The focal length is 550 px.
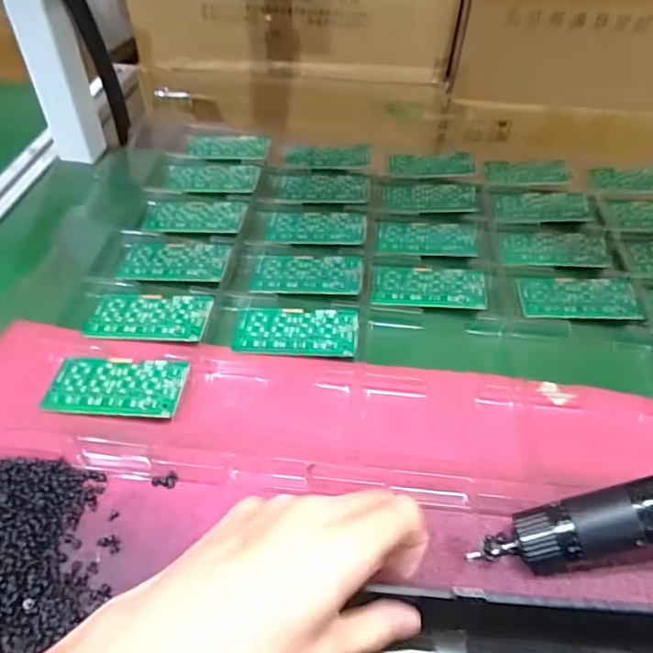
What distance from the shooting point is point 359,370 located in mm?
406

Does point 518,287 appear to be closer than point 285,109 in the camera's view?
Yes

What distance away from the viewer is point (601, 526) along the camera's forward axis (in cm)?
29.5

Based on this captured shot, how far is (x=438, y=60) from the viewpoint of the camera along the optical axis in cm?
93.1

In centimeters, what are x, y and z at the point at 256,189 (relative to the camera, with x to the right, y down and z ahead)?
(-7.3, -14.2, 56.8)

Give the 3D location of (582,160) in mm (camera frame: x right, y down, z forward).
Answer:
(500, -325, 1073)

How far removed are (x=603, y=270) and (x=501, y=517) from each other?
272mm

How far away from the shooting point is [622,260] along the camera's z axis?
0.510m

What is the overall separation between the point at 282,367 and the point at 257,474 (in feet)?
0.294

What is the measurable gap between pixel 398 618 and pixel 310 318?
234 millimetres

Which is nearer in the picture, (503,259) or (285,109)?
(503,259)

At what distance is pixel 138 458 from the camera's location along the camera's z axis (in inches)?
13.94

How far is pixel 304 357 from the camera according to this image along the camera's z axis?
42.0 centimetres

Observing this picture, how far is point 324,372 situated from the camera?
0.407 m

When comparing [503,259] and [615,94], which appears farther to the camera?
[615,94]

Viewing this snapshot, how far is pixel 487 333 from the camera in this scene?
44.6 centimetres

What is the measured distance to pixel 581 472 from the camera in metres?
0.353

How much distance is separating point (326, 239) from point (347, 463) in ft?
0.762

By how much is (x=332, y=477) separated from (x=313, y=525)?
10.8 cm

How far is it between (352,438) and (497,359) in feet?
0.478

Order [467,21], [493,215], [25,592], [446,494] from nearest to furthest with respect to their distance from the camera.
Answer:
[25,592], [446,494], [493,215], [467,21]

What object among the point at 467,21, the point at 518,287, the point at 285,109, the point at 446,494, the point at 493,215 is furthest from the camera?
the point at 285,109

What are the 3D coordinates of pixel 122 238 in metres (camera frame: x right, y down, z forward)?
(-0.188, -0.081, 0.506)
